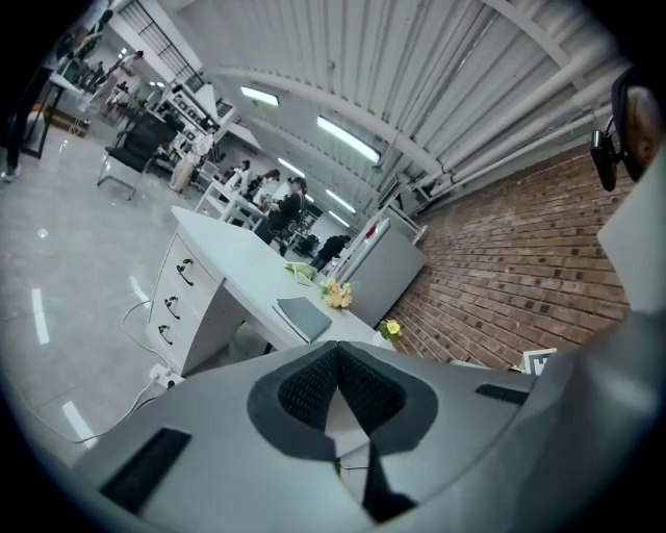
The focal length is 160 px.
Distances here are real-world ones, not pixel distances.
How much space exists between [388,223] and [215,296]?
1.381 metres

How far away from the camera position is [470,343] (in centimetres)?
59.9

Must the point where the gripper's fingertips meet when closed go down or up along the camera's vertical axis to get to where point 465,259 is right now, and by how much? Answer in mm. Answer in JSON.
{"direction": "up", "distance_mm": 78}

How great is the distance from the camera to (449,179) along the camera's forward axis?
5.114ft

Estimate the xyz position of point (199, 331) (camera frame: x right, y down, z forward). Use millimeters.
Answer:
(-551, 277, 489)

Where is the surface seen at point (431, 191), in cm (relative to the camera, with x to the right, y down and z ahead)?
(142.3, -107.6, 203.0)

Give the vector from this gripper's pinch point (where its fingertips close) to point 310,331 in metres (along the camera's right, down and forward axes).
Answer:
(-0.082, 0.147, 0.326)

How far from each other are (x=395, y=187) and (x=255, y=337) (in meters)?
3.096

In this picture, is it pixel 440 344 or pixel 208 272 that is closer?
pixel 208 272

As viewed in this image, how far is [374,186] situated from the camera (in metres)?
3.730

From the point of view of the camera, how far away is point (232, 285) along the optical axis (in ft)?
1.459

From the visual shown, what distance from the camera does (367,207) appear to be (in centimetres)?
450.9

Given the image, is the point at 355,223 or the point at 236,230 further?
the point at 355,223

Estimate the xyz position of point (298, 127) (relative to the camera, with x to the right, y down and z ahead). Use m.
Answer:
(-0.923, -3.314, 3.101)

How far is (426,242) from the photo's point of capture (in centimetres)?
184.7

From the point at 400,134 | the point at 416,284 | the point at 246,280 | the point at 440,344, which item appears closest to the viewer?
the point at 246,280

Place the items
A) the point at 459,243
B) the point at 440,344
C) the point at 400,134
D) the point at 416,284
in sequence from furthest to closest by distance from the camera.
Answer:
the point at 400,134
the point at 416,284
the point at 459,243
the point at 440,344

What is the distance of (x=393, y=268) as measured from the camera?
1412mm

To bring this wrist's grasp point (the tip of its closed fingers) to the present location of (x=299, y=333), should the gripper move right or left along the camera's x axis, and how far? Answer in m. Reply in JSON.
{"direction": "left", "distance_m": 0.110}

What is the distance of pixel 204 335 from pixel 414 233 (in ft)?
7.617

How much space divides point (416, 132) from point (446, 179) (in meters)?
0.798

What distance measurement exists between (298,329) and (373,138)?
3060 millimetres

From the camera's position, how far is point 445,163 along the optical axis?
1418 mm

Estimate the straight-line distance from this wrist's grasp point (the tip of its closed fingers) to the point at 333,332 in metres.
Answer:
0.487

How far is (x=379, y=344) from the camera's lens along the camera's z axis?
0.669 m

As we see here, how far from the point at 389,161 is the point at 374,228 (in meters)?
1.893
